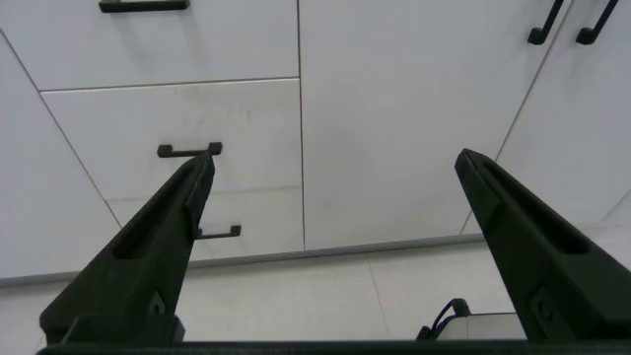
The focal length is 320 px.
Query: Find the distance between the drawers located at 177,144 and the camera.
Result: Approx. 53.7 centimeters.
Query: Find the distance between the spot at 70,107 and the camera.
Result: Approx. 47.9 centimeters.
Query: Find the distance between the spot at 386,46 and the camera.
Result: Approx. 47.5 centimeters.
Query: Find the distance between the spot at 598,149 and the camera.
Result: Approx. 67.5 centimeters.
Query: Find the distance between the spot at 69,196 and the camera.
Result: Approx. 57.9 centimeters.
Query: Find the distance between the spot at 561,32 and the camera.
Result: Approx. 49.7 centimeters.
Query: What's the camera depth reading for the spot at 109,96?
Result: Approx. 47.3 centimeters.
